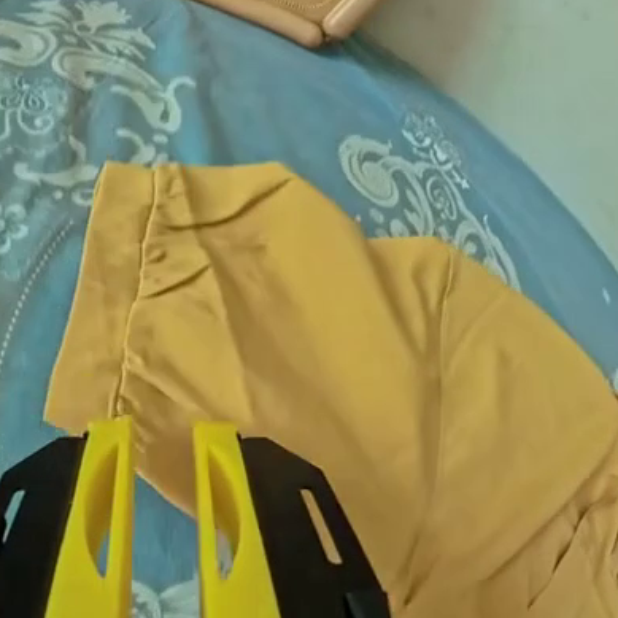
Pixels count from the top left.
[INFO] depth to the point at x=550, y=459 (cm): 37.4
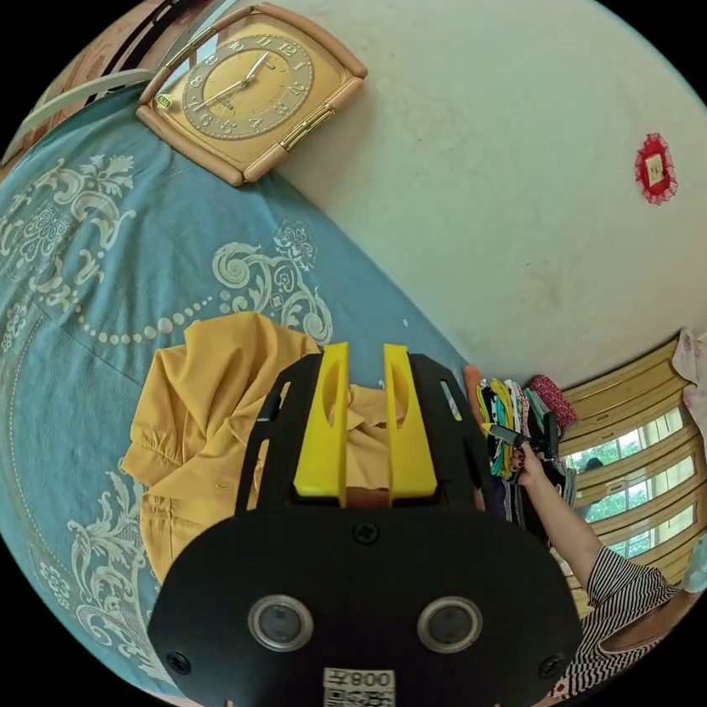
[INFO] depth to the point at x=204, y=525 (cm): 17.3
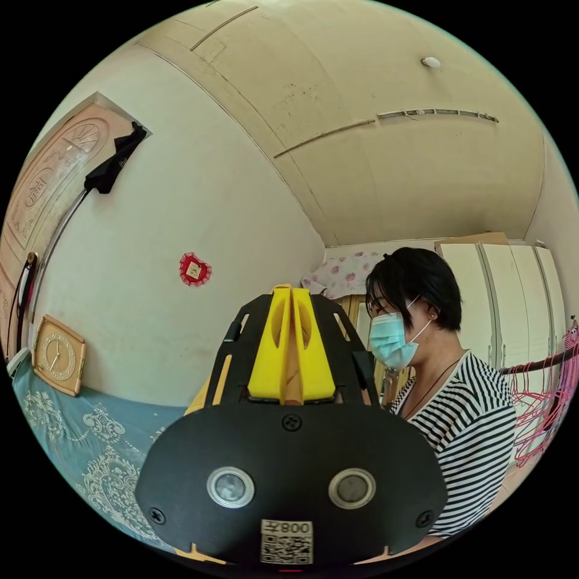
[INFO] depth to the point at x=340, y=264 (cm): 224.9
